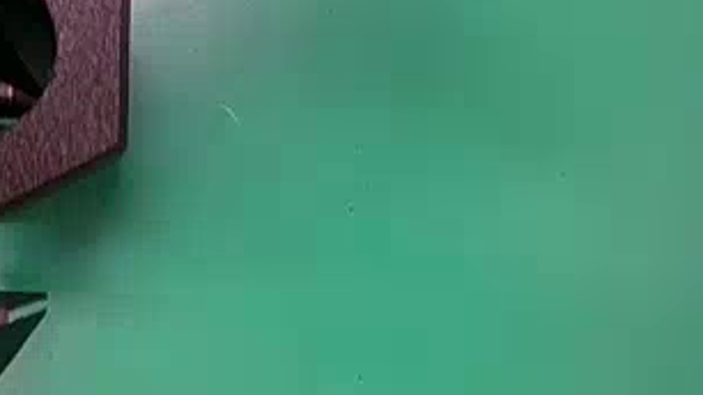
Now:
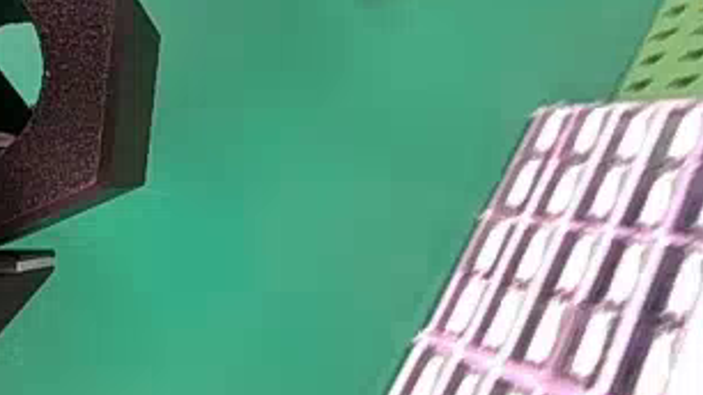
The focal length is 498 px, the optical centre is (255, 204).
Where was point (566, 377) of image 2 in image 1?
out of view
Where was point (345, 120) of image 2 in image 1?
out of view
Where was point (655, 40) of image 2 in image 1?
out of view
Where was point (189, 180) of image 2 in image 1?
[584, 64]
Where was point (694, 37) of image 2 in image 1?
out of view
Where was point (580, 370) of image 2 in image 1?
out of view
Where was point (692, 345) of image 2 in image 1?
out of view
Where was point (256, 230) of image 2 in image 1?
[680, 136]
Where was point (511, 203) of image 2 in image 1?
out of view
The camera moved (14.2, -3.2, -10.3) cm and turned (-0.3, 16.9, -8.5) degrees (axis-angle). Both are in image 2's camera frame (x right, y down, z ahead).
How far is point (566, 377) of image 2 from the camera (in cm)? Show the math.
Match in image 1: out of view, so can't triangulate
Estimated depth ≈ 42.7 cm
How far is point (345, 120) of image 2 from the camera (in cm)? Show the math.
Match in image 1: out of view, so can't triangulate
Estimated depth ≈ 45.7 cm
